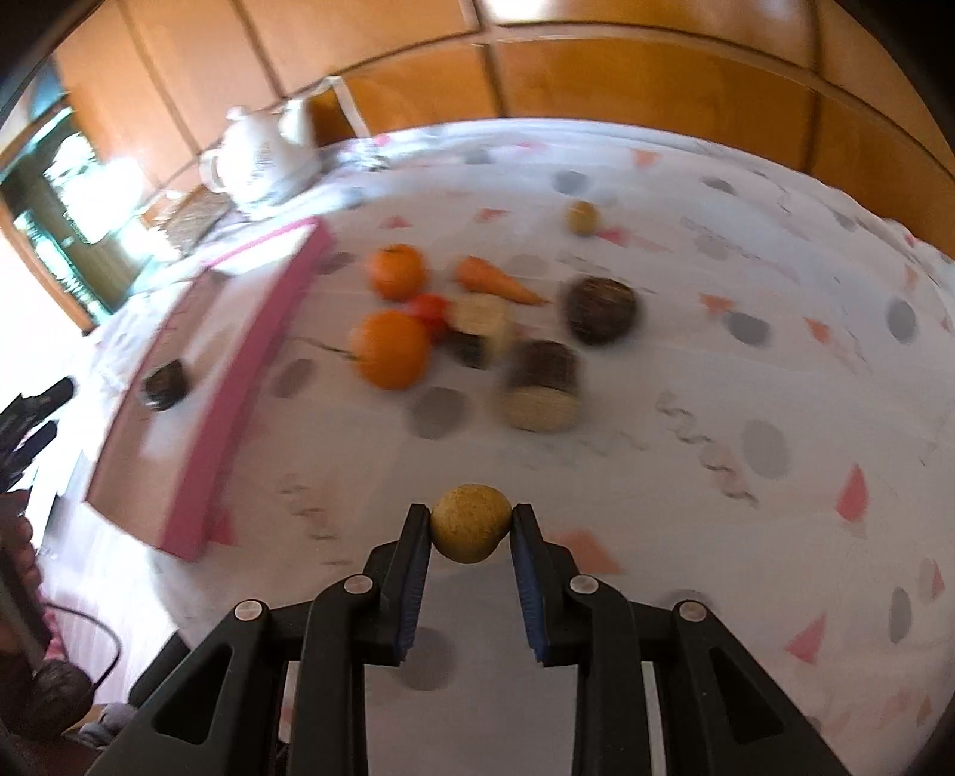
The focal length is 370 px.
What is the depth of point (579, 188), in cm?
27.2
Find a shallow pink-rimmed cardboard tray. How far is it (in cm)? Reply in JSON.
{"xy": [157, 478], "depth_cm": 20.9}
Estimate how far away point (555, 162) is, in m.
0.278
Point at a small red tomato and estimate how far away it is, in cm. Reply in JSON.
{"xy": [429, 308], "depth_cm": 19.6}
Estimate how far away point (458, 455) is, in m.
0.171
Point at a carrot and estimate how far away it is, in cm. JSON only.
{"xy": [478, 276], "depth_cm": 21.7}
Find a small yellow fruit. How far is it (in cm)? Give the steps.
Position in the image: (472, 516)
Opposite edges: (444, 555), (493, 489)
Size in the image = √((493 − 444)² + (555 − 489)²) = 82 px
Actual size ≈ 2.6 cm
Depth = focal length × actual size / size in the image = 370 × 2.6 / 82 = 11.7 cm
